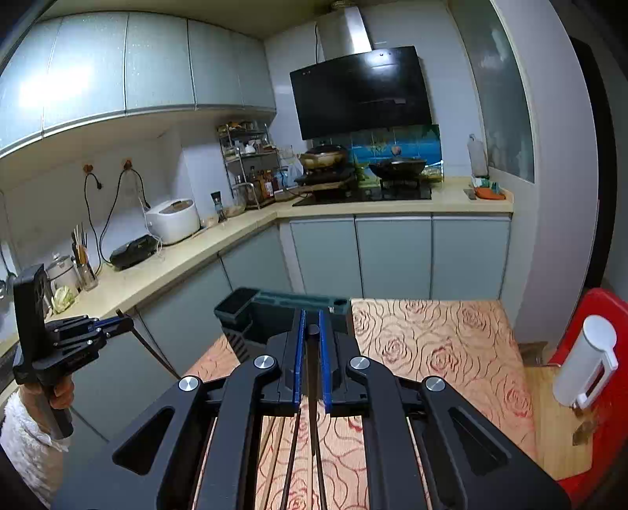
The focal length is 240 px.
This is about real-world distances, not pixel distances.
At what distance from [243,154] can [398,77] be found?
107.2 cm

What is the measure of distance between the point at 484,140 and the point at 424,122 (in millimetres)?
411

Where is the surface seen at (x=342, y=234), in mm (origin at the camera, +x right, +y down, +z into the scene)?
(152, -115, 1184)

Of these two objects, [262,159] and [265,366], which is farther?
[262,159]

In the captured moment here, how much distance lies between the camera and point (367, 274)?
4.024 feet

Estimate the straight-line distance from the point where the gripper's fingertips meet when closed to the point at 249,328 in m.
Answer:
0.266

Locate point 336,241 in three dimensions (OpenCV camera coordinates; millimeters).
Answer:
(124, -78, 1219)

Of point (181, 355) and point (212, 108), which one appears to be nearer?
point (181, 355)

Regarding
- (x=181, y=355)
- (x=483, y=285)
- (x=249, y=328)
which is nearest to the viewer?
(x=249, y=328)

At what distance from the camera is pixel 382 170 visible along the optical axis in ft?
3.647

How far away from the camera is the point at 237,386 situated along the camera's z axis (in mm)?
62

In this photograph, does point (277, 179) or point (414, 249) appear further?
point (277, 179)

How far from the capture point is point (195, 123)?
1171 millimetres

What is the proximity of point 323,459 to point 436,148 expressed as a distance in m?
1.583

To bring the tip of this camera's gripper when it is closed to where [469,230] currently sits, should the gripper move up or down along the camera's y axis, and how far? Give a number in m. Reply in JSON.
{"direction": "up", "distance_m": 0.154}

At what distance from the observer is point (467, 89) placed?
3.190ft

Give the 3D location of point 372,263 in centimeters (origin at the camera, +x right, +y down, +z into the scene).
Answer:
(30.3, 3.0, 118.3)

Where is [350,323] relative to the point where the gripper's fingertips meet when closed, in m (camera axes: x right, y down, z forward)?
(0.050, 0.053, 0.185)

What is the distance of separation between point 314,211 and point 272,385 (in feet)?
3.841

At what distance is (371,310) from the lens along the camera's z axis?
1.783 feet

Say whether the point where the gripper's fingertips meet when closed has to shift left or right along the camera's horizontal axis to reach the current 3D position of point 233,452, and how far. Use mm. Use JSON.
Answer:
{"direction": "left", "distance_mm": 19}

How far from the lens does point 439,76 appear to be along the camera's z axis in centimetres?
101.2

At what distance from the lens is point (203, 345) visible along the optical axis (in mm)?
880

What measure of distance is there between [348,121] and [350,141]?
0.175 meters

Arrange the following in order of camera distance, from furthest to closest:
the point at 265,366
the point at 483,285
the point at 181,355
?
the point at 483,285 → the point at 181,355 → the point at 265,366

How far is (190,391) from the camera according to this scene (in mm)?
57

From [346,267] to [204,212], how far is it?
875 millimetres
